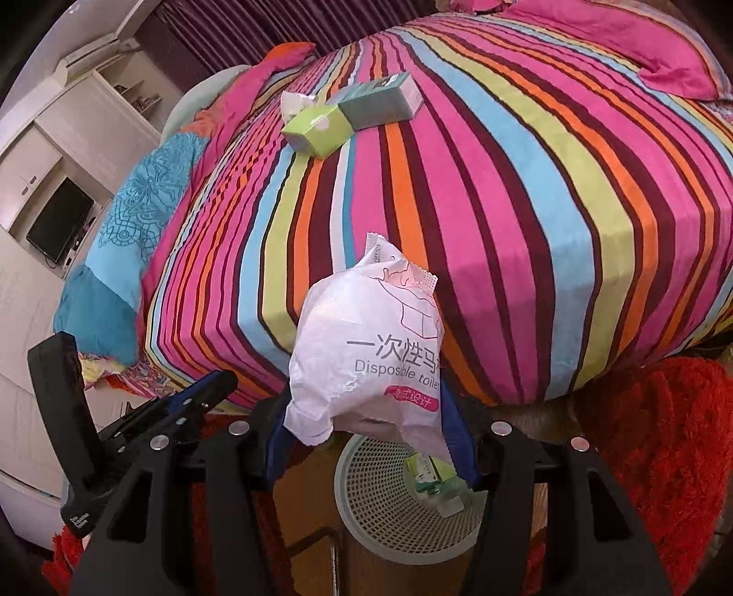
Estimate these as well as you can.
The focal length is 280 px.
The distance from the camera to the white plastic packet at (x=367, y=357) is 95 millimeters.
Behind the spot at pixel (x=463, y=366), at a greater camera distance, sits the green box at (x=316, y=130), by 36 millimeters.
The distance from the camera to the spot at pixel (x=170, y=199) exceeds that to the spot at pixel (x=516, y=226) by 359 millimeters.
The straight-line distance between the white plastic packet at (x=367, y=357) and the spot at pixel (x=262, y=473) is 51 millimeters.
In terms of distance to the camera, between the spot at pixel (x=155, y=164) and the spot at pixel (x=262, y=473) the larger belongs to the spot at pixel (x=155, y=164).
